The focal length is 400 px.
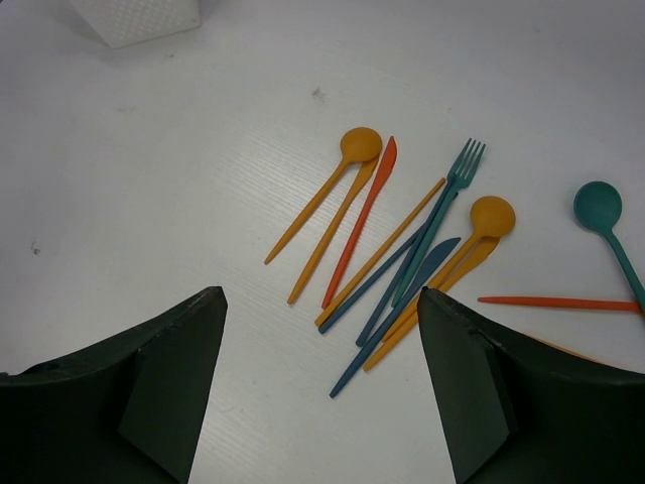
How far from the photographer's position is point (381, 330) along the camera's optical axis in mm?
358

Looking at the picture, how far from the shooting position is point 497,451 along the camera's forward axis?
81 mm

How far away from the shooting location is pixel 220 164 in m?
0.429

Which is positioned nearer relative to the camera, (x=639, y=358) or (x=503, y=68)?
(x=639, y=358)

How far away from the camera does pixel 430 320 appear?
0.130 meters

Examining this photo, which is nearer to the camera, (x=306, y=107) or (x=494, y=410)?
(x=494, y=410)

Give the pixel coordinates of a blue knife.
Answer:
(403, 304)

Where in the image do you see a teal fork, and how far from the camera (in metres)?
(459, 166), 0.389 metres

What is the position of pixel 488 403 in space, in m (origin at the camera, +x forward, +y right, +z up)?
(0.085, 0.036, -0.035)

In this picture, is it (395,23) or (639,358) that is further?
(395,23)

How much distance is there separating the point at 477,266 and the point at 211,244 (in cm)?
26.0

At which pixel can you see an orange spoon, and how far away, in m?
(358, 144), 0.404 m

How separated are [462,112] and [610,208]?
6.38 inches

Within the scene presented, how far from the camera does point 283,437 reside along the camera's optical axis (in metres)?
0.350

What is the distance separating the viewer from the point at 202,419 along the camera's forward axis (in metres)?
0.124

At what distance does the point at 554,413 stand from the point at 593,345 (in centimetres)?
34.2

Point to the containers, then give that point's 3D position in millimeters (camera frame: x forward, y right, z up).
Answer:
(136, 18), at (453, -211, 256)

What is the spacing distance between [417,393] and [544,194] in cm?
21.9

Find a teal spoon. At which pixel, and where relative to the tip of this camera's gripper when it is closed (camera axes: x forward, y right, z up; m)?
(600, 205), offset (0.203, 0.252, 0.052)

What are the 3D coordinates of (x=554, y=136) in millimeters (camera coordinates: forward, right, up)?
(384, 230, 101)

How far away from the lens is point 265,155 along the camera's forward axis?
42.4 centimetres

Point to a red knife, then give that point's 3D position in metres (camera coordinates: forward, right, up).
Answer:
[378,182], at (0.396, 0.059, 0.058)

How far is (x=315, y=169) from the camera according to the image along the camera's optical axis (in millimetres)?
411
